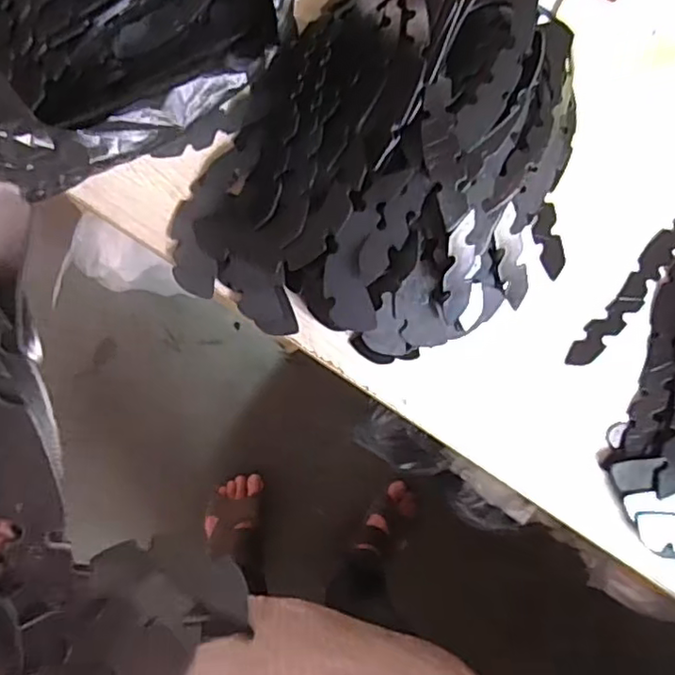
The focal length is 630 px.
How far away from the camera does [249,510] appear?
3.811 feet

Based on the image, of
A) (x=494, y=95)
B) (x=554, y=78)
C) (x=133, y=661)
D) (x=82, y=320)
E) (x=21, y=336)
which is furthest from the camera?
(x=82, y=320)

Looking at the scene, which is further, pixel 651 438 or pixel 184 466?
pixel 184 466

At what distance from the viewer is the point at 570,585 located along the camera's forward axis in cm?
96.6

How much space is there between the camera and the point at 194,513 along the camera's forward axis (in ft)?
3.79

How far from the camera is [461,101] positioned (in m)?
0.45

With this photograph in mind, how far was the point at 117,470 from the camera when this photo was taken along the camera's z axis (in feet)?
3.73

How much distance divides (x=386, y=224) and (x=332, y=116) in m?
0.10

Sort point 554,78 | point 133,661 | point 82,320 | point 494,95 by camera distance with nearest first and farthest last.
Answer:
point 133,661
point 494,95
point 554,78
point 82,320

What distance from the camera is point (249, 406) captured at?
116.5cm

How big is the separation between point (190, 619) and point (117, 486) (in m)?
0.91

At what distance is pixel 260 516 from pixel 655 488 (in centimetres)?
77.6

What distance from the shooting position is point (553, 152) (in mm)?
521

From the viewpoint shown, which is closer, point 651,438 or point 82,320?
point 651,438

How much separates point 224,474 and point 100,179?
76.6cm

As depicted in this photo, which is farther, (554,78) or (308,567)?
(308,567)

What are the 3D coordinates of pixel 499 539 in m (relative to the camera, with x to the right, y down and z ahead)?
(0.269, 0.337, 1.059)

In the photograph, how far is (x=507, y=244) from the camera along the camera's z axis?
1.635 feet

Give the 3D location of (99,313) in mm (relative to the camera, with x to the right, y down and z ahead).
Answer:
(-414, -41, 1094)

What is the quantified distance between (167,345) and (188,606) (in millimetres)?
873

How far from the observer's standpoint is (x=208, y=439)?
1161mm

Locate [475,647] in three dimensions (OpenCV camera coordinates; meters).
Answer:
(0.230, 0.515, 1.057)

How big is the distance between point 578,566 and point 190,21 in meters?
0.89
